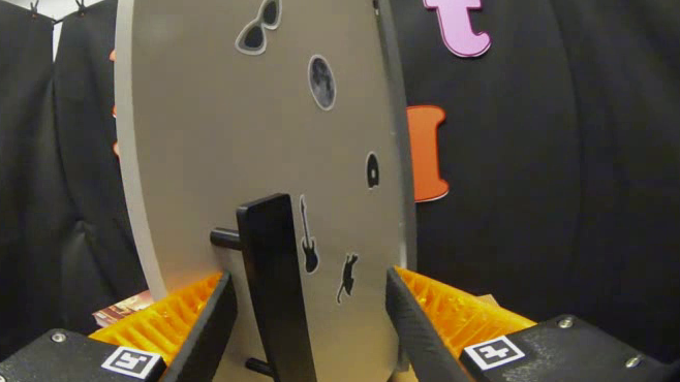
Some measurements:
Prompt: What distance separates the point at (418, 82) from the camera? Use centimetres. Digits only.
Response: 80.0

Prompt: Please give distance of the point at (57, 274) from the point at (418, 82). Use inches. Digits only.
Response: 50.1

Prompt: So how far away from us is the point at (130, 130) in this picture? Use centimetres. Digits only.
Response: 11.5

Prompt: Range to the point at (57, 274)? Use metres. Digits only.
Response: 0.775

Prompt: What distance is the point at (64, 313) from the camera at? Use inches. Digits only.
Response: 29.8

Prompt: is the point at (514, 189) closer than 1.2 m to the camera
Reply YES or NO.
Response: YES

